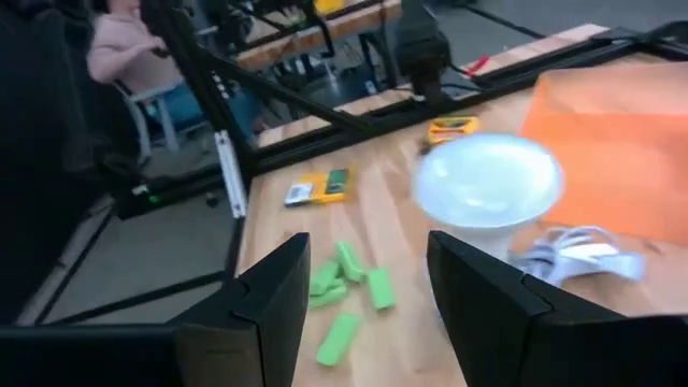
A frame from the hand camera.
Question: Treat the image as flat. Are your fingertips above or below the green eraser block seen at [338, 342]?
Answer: above

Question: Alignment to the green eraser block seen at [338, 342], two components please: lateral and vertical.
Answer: 0.015 m to the left / 0.204 m down

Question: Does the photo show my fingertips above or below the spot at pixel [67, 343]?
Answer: above

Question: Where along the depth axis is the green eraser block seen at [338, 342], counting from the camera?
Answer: 0.341 m

